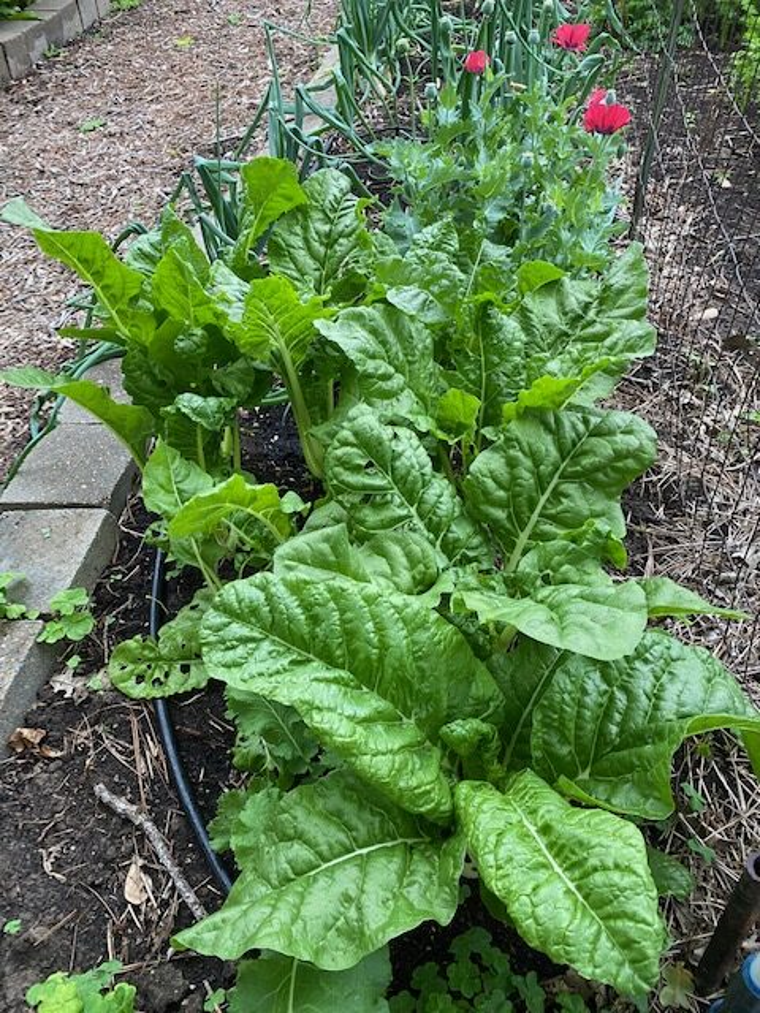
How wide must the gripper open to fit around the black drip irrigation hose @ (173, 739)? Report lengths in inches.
0.6 in.
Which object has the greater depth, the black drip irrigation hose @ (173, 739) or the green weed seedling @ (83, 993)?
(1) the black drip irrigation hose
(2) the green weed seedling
(1)
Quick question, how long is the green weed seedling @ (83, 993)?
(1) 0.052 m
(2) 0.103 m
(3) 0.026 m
(2)
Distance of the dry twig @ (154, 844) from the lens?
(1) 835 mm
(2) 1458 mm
(2)
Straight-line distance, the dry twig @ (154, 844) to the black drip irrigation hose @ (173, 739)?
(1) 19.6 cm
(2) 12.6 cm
(2)
